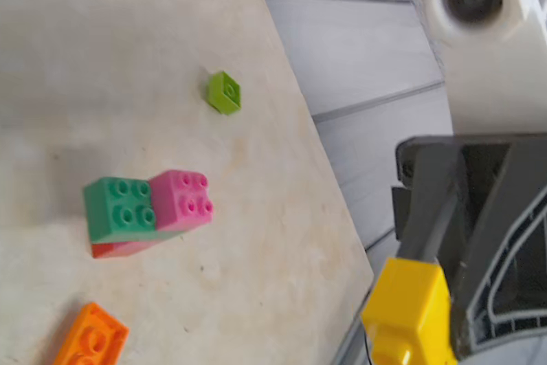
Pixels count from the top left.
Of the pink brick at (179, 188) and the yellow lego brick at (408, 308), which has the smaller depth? The yellow lego brick is closer to the camera.
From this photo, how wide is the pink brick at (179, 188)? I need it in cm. Maybe 3.4 centimetres.
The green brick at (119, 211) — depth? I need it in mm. 268 millimetres or so.
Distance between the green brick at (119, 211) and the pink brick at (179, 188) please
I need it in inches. Best guess: 1.4 inches.
